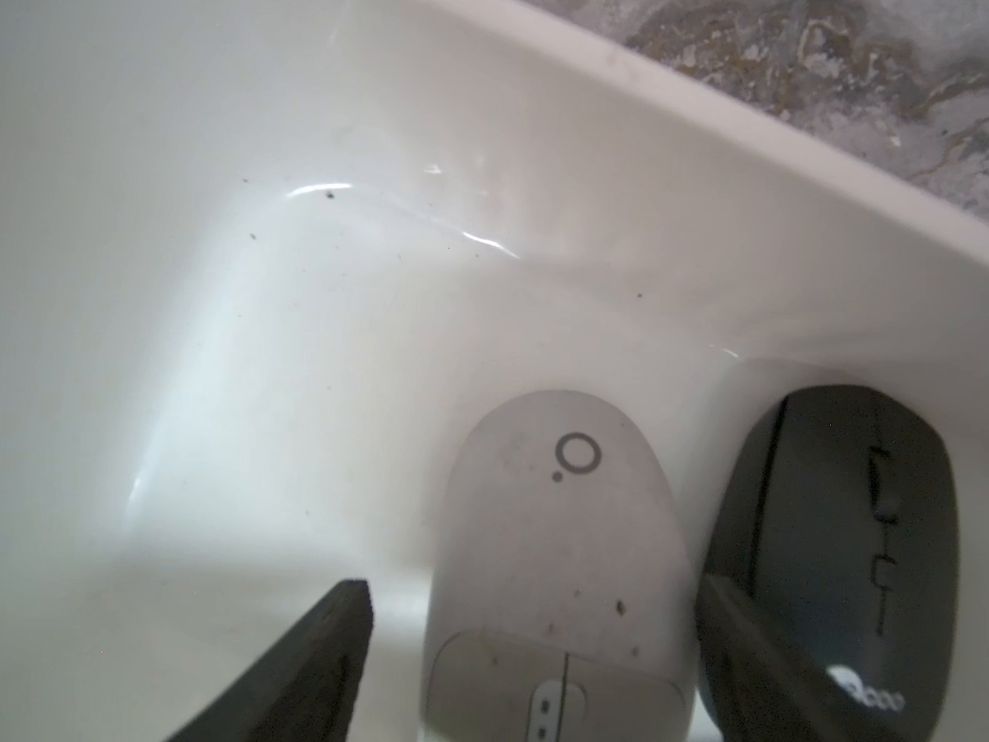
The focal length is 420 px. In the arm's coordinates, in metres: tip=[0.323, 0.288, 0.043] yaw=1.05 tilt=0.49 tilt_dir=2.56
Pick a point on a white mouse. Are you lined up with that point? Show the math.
White mouse: at (558, 649)
Where the gripper would land: (539, 600)
Gap right in the image ≈ 0.004 m
Gap up in the image ≈ 0.000 m
Image right, in the arm's axes = (cos(yaw), sin(yaw)) = (cos(1.05), sin(1.05)) = (0.498, 0.867)
Image up, in the arm's axes = (-sin(yaw), cos(yaw)) = (-0.867, 0.498)
Move = gap right · image right + gap up · image up = 0.004 · (0.498, 0.867) + 0.000 · (-0.867, 0.498) = (0.002, 0.003) m
Target = tip + move = (0.323, 0.288) + (0.002, 0.003) = (0.325, 0.291) m
Length of the move = √(0.002² + 0.003²) = 0.004 m
Lined up (within 0.02 m)? 0.004 < 0.02, so yes
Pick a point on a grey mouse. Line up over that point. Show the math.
Grey mouse: at (833, 540)
Where the gripper would land: (539, 600)
Gap right in the image ≈ 0.074 m
Gap up in the image ≈ 0.009 m
Image right, in the arm's axes = (cos(yaw), sin(yaw)) = (cos(1.05), sin(1.05)) = (0.498, 0.867)
Image up, in the arm's axes = (-sin(yaw), cos(yaw)) = (-0.867, 0.498)
Move = gap right · image right + gap up · image up = 0.074 · (0.498, 0.867) + 0.009 · (-0.867, 0.498) = (0.029, 0.069) m
Target = tip + move = (0.323, 0.288) + (0.029, 0.069) = (0.352, 0.357) m
Length of the move = √(0.029² + 0.069²) = 0.075 m
Lined up before moving (within 0.02 m)? 0.075 ≥ 0.02, so no
